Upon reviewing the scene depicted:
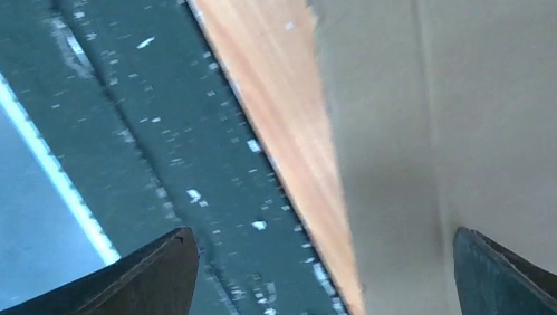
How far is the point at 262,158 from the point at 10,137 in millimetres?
152

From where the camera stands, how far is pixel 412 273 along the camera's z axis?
0.153m

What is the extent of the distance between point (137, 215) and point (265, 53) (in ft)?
0.397

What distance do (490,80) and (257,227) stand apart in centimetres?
14.8

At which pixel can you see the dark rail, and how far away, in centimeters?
(135, 140), 26.1 centimeters

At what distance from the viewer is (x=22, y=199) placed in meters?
0.304

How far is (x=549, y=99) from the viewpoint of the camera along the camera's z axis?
0.475 ft

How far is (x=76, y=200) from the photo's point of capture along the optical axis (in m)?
0.288

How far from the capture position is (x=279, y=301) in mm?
269

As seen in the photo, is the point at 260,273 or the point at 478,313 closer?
the point at 478,313

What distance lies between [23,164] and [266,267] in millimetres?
154

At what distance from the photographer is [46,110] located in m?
0.271

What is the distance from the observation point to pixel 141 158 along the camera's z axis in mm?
261

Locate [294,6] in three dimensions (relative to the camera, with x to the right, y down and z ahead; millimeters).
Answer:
(7, -65, 209)

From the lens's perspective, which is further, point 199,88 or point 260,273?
point 260,273

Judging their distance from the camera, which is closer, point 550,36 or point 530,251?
point 550,36

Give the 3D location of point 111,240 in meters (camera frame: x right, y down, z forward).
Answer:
(-0.098, 0.049, 0.291)

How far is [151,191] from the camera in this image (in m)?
0.267
